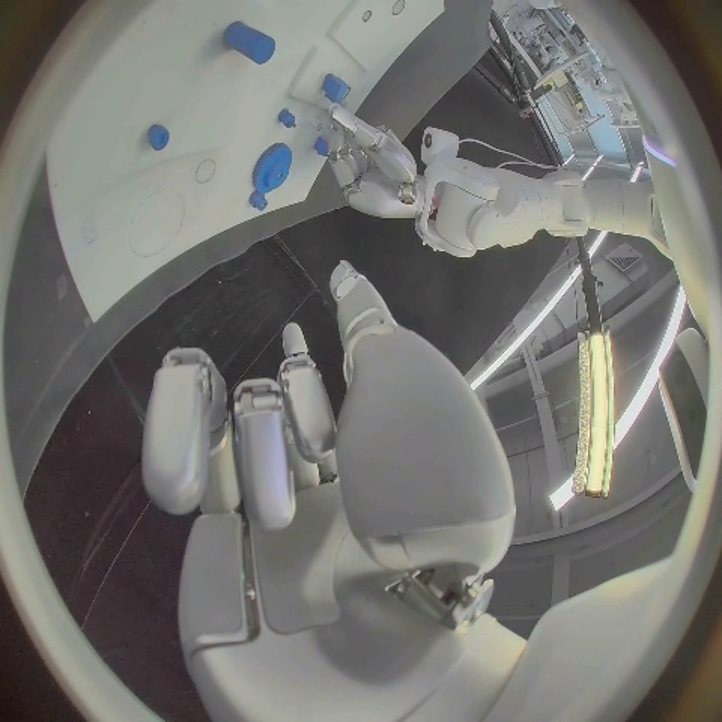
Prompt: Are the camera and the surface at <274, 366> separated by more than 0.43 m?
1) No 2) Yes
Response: 2

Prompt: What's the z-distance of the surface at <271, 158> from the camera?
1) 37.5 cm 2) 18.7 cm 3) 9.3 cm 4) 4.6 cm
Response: 2

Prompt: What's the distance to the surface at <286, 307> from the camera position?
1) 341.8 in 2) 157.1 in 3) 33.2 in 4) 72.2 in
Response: 3

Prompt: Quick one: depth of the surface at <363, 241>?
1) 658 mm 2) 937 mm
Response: 2

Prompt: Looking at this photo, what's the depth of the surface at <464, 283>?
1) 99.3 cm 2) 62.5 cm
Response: 1

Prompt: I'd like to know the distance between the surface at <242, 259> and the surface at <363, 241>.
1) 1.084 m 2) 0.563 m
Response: 2

